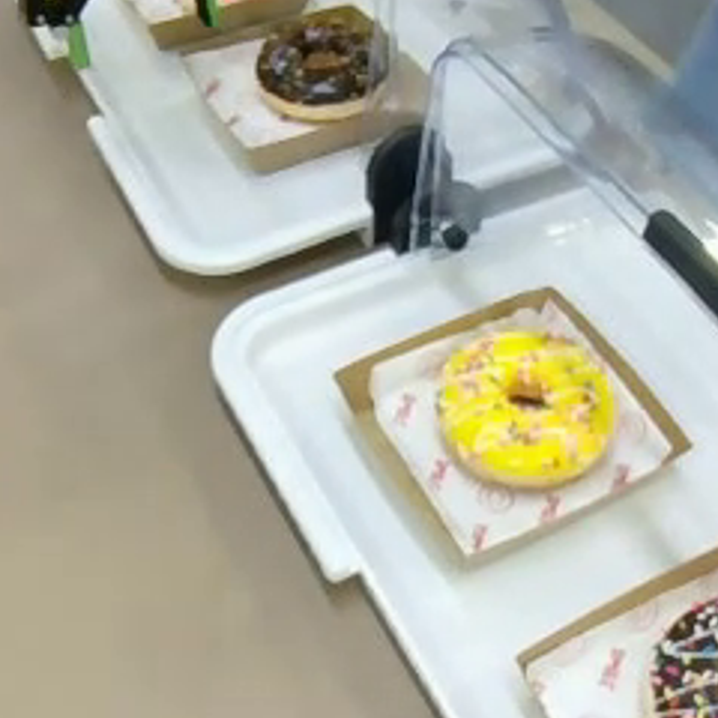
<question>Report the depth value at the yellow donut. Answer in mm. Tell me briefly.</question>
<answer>Looks like 551 mm.</answer>
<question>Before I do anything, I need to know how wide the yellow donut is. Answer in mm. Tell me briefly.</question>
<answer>Close to 90 mm.</answer>
